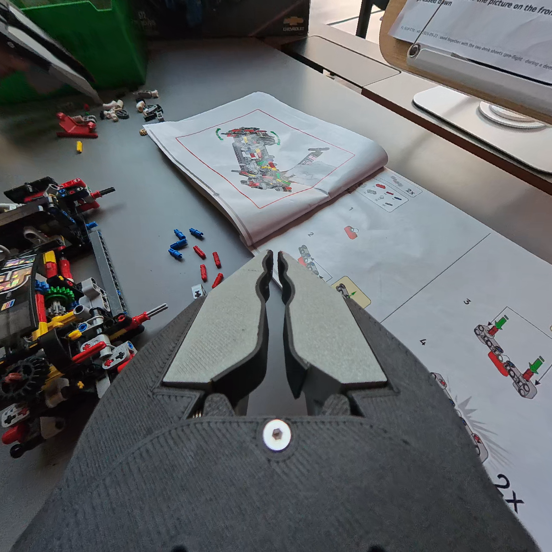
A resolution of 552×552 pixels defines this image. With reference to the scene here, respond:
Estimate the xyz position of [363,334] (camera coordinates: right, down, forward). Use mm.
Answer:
(30, 20, 79)

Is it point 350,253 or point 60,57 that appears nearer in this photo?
point 350,253

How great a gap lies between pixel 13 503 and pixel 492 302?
13.53 inches

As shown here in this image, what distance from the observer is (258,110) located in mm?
347

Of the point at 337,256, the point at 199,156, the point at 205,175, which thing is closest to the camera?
the point at 337,256

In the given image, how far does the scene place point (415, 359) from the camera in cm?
7.1

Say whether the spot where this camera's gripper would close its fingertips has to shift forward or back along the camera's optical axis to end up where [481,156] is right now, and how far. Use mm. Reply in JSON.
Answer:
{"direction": "forward", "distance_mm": 137}

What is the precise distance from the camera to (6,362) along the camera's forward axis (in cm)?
12.0

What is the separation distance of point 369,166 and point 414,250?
110mm

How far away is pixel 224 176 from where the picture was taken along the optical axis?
9.96 inches

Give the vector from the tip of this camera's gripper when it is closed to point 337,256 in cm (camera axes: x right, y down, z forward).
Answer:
(5.7, -0.3, 5.8)

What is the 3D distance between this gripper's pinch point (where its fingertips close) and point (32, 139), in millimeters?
443

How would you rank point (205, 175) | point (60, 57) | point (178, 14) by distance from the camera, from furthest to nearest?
point (178, 14) > point (60, 57) > point (205, 175)

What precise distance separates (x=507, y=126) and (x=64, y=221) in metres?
0.52

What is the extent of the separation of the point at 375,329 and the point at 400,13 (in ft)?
1.31

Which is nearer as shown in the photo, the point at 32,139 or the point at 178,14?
the point at 32,139

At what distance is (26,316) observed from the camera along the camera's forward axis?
0.13m

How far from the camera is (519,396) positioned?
0.490 feet

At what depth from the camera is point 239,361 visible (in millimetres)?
69

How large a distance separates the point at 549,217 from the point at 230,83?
0.48 m

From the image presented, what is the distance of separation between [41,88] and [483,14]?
1.831 ft

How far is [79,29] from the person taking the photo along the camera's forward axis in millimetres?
350

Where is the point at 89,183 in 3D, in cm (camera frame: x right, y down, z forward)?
(-23.0, -11.4, 28.5)

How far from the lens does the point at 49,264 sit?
185 mm

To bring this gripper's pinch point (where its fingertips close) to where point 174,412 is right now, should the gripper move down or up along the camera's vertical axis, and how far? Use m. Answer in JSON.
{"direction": "down", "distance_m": 0.048}

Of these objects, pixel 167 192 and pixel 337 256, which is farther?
pixel 167 192

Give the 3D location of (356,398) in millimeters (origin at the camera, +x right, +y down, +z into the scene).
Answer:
(21, 32, 61)
